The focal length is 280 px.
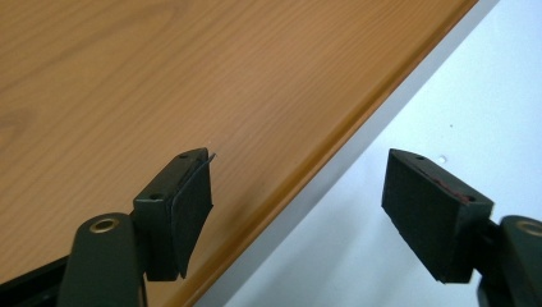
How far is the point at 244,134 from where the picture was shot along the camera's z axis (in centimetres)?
13.2

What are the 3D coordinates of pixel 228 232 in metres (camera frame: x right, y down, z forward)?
(-0.018, 0.033, 0.118)

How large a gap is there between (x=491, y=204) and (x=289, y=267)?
0.075m

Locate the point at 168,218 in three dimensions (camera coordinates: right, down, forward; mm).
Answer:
(-24, 15, 65)

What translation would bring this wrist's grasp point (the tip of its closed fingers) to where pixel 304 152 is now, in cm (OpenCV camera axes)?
(0.6, -0.8, 1.5)

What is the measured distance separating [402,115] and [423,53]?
38mm

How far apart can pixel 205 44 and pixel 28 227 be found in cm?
11.8

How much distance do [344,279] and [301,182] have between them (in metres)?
0.043

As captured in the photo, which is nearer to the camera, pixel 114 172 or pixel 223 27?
pixel 114 172

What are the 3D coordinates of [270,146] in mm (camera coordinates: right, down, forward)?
(0, -3, 130)

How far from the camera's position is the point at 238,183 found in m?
0.124

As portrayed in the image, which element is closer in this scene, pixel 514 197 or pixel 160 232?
pixel 160 232

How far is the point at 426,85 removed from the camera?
0.142 m

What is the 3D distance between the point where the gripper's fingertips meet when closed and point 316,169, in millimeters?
14

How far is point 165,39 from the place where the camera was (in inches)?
5.91

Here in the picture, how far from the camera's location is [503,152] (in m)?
0.130

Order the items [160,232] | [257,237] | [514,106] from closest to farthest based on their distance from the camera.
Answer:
[160,232] → [257,237] → [514,106]

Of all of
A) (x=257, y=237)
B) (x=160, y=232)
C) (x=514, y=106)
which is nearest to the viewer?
(x=160, y=232)

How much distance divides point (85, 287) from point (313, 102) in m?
0.115

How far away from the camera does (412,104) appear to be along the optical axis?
0.139 meters

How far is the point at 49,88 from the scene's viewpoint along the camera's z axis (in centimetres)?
14.0

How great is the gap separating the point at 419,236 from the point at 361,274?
0.042 m

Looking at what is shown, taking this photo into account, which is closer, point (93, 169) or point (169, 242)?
point (169, 242)

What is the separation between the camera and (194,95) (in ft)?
0.456

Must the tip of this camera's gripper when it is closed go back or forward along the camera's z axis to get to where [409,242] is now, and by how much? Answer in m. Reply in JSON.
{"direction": "back", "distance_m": 0.028}

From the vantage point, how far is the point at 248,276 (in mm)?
112

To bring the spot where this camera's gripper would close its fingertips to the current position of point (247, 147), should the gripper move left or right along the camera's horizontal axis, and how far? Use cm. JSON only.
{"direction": "left", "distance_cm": 2.1}
